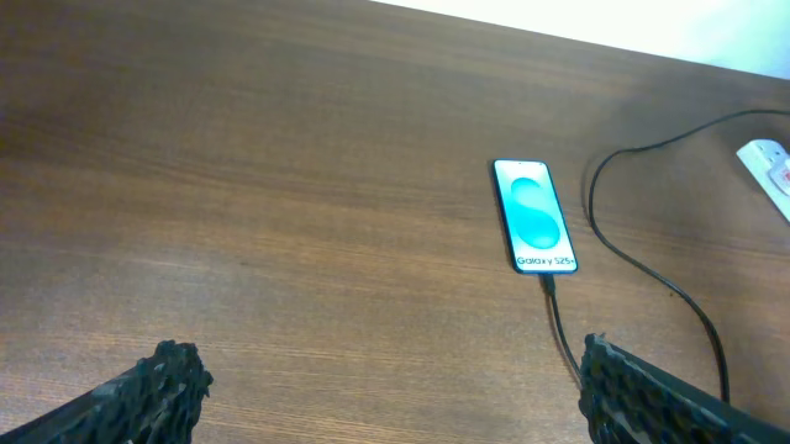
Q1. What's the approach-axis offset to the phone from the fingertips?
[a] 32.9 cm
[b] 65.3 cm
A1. [a] 32.9 cm

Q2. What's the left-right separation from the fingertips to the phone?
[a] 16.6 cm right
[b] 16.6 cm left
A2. [a] 16.6 cm right

